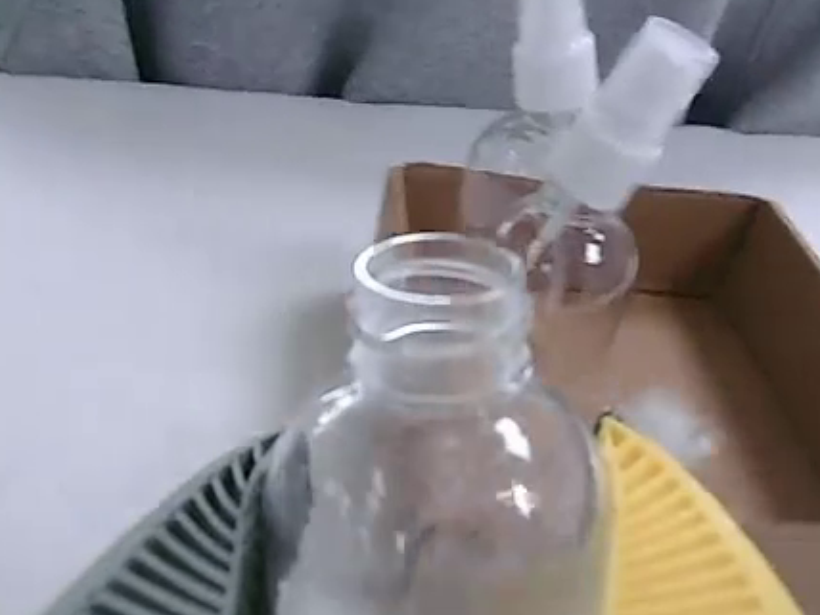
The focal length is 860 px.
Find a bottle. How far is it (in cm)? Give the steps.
Position in the image: (435, 493)
Edges: (265, 478), (600, 478)
Span in pixels = 600 - 265 = 335 px
Actual span ≈ 5.0 cm
Depth = focal length · actual span / span in pixels = 860 · 5.0 / 335 = 12.8 cm
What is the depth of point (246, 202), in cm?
35.9
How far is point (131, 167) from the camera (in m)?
0.37
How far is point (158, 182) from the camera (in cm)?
36.1
